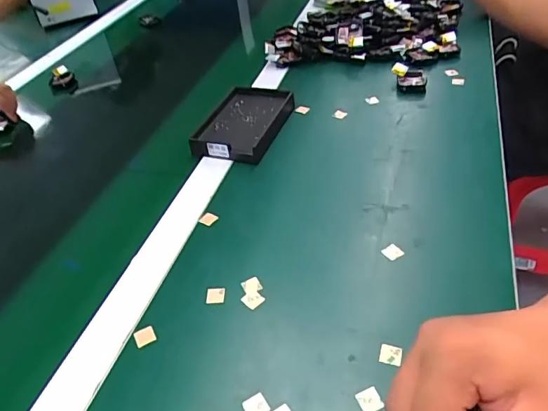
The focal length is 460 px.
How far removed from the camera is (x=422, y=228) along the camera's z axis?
0.449 metres

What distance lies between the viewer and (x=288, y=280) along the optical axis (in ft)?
1.341

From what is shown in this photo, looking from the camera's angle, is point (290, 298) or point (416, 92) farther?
point (416, 92)

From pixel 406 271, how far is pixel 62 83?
640mm

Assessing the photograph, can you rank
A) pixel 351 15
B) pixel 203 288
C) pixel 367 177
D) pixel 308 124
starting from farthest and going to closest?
pixel 351 15, pixel 308 124, pixel 367 177, pixel 203 288

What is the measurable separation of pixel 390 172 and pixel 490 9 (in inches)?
20.36

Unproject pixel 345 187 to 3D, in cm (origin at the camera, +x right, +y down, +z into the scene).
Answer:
(7.9, -2.0, 50.7)

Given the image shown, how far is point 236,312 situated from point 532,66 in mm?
813

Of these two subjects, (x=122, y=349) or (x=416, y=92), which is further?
(x=416, y=92)

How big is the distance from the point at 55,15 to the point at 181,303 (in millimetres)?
868

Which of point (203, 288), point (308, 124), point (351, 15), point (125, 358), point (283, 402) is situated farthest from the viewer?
point (351, 15)

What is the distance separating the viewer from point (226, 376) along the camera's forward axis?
0.348m

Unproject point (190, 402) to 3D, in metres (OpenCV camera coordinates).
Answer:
(-0.060, 0.143, 0.334)

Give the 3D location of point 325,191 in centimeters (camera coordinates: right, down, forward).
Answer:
(5.6, -1.6, 50.7)

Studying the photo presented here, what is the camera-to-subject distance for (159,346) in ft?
1.217

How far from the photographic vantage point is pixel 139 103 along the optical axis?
5.774 feet

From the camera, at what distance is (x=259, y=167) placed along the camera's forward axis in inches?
21.00

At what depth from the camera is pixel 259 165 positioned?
21.13 inches

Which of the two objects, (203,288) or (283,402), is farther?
(203,288)

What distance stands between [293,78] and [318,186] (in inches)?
8.70

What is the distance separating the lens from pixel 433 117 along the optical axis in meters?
0.595

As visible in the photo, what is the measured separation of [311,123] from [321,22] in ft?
0.751

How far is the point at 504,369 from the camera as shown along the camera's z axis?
22.6 cm
